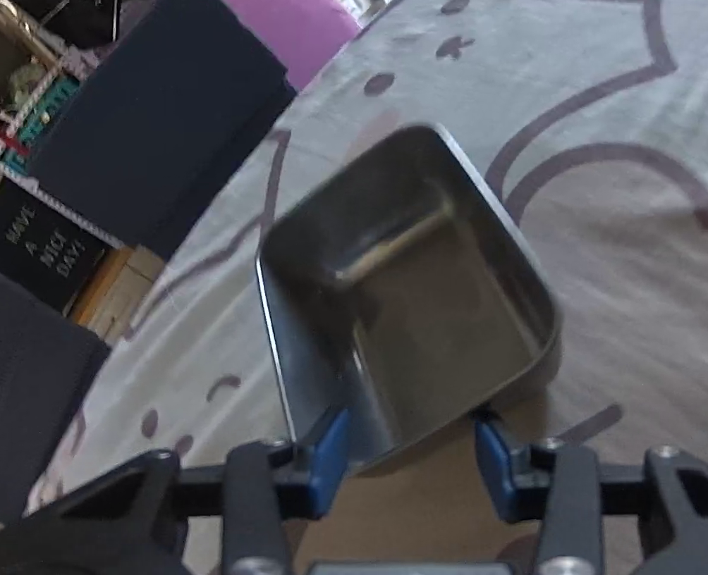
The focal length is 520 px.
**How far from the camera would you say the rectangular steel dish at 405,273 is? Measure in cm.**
Approximately 25.4 cm.

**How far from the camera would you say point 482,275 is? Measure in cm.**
Approximately 22.7 cm.

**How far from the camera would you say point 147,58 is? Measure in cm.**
Approximately 68.4 cm.

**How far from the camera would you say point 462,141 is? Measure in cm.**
Approximately 27.6 cm.

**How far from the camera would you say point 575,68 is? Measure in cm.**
Approximately 25.2 cm.

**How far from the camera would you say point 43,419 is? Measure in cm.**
Approximately 71.7 cm.

